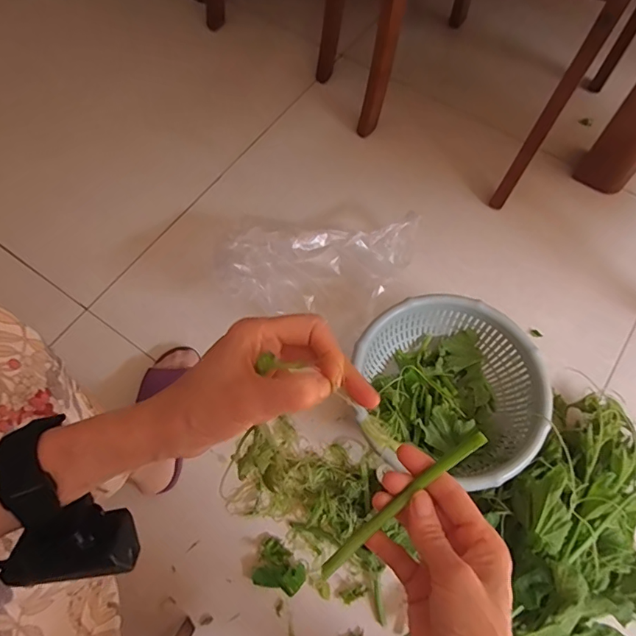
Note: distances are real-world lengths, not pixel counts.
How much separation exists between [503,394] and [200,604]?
548 millimetres

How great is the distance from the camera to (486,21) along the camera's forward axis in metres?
1.16

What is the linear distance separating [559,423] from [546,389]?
0.12 meters

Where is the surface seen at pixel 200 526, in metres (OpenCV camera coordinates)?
(-0.175, 0.311, 0.705)

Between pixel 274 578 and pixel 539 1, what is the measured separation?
1317 millimetres

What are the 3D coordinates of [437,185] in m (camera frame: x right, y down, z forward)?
(0.260, -0.289, 1.027)

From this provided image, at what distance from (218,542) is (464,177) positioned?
840 millimetres

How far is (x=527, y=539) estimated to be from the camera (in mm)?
615

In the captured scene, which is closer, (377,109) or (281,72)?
(377,109)

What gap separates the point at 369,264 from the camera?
821 mm

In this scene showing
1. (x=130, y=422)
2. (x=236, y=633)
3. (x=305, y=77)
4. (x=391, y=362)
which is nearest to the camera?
(x=130, y=422)

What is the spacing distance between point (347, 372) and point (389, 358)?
0.52 meters

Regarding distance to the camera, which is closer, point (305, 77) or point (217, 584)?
point (217, 584)

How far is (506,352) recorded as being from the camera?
758mm

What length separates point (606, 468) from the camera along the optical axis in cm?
70.3

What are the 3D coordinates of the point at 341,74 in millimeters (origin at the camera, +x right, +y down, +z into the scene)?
(55, -576, 1120)

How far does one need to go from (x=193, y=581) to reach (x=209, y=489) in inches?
4.90

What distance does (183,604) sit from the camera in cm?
66.4

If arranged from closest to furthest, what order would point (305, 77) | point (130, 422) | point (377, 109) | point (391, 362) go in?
point (130, 422), point (391, 362), point (377, 109), point (305, 77)

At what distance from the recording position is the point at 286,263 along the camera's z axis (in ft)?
2.62

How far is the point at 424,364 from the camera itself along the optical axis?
779 mm

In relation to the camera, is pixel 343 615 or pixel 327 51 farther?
pixel 327 51

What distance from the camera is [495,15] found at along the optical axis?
114.5cm
